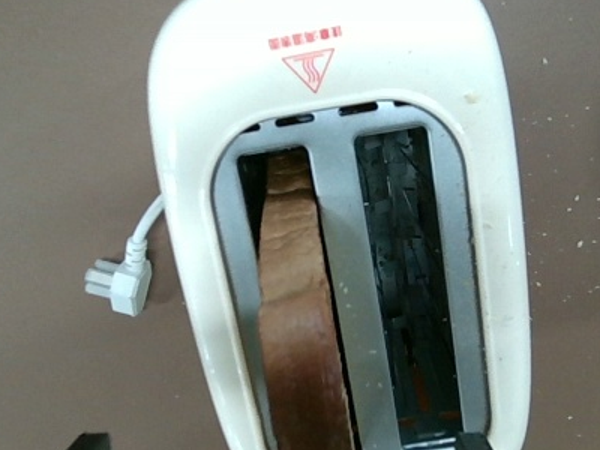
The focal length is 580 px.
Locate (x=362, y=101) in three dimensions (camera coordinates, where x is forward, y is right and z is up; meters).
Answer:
(0.193, 0.021, 0.041)

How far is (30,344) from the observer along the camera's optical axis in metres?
0.405

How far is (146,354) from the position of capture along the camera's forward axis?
401 millimetres

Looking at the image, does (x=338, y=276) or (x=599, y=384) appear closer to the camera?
(x=338, y=276)

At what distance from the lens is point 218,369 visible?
0.222 m

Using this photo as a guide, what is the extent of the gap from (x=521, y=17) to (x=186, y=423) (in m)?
0.345

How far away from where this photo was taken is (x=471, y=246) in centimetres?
20.4

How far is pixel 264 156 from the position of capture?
22.8 cm

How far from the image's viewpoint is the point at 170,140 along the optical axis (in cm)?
20.1

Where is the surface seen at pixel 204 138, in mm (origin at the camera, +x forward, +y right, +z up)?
(199, -32, 29)

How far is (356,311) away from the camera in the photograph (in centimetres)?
21.7

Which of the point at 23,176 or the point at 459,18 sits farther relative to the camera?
the point at 23,176

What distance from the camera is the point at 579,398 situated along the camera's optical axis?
39.3 centimetres

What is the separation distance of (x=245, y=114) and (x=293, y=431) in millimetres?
104

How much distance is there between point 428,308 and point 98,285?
226 mm

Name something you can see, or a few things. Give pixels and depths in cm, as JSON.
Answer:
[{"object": "white toaster", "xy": [332, 26], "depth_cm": 18.6}]

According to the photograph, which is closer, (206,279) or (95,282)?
(206,279)

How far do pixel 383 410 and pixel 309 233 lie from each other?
0.089m
